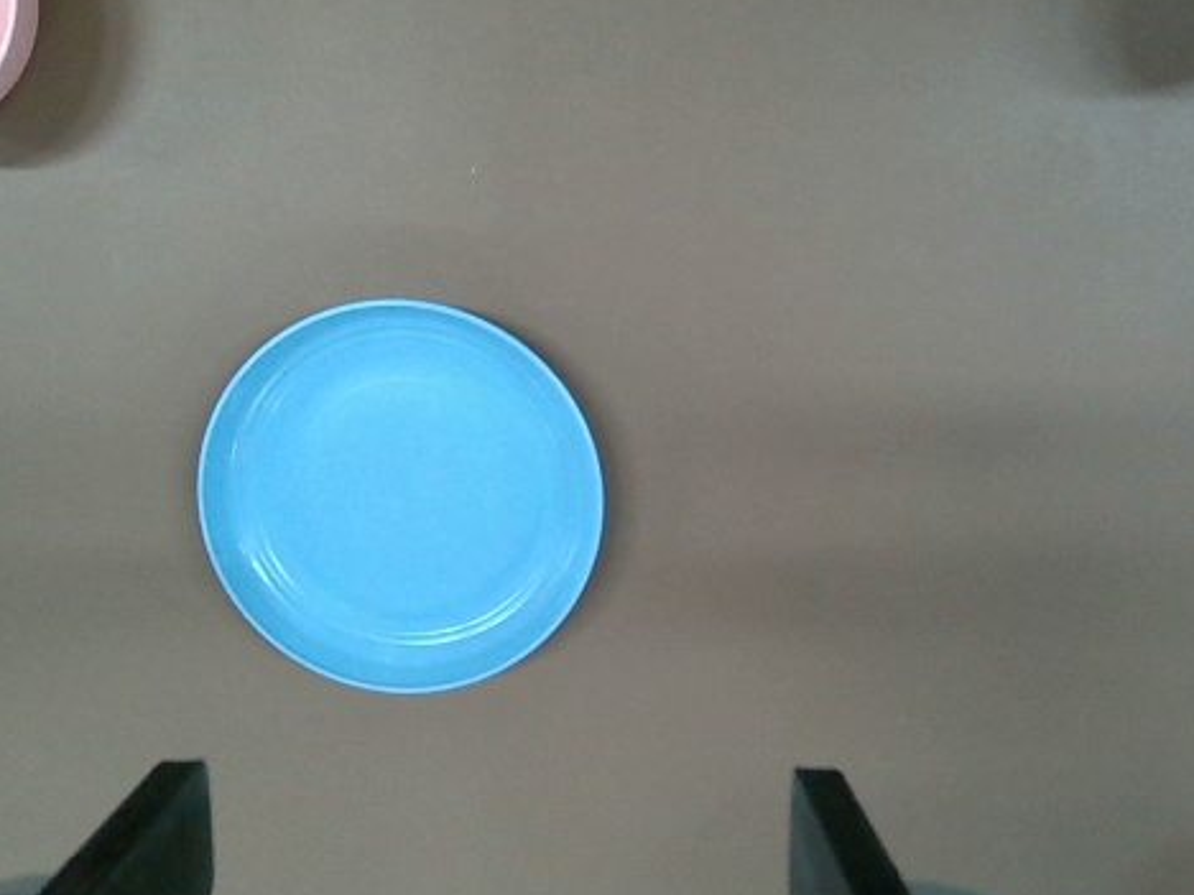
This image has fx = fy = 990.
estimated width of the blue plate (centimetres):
20.0
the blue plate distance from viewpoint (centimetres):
50.2
